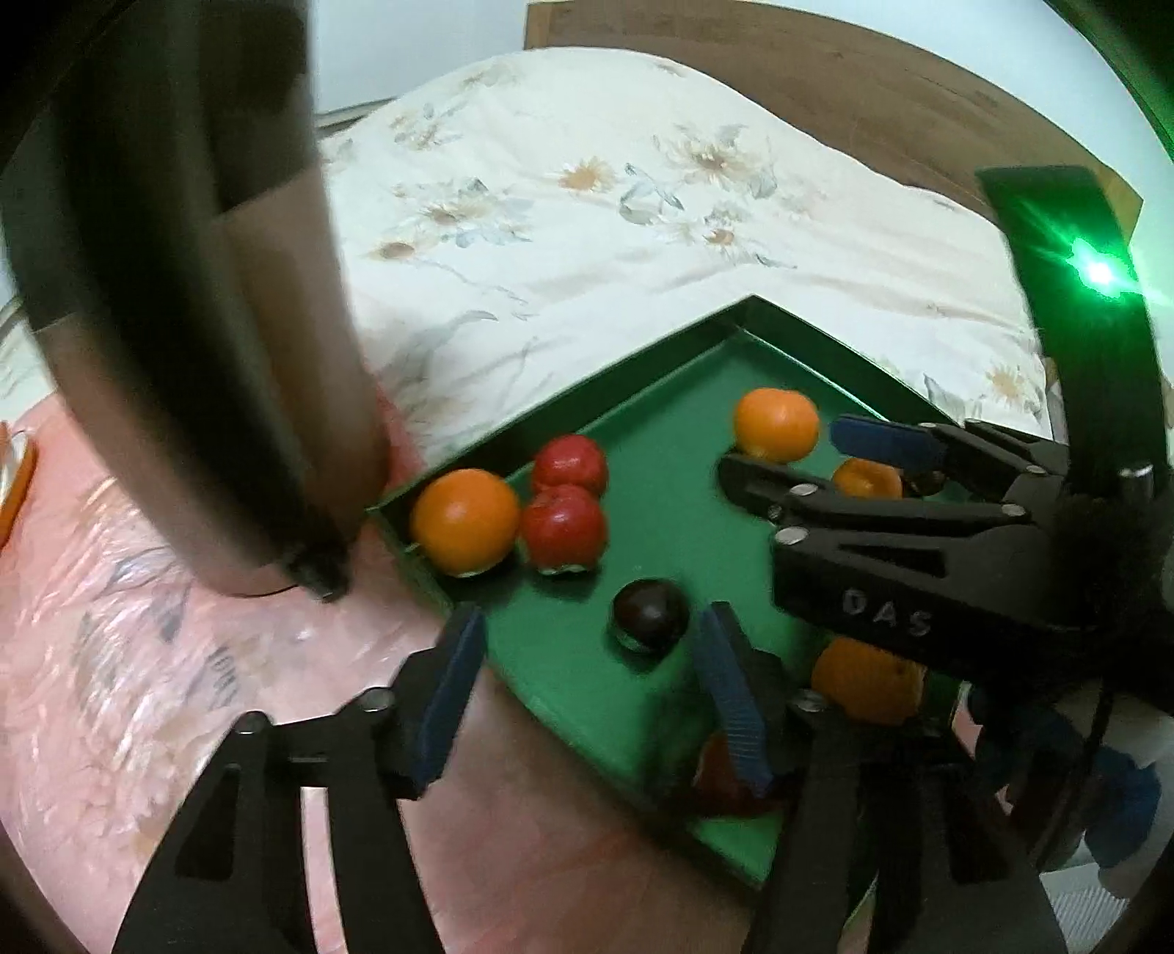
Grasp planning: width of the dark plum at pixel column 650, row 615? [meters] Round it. It's about 0.03 m across.
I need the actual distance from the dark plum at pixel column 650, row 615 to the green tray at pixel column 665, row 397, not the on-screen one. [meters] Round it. About 0.15 m.
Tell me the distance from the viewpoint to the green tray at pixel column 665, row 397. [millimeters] Its depth is about 251 mm.
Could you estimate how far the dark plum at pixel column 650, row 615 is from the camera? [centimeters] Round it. The depth is 14 cm.
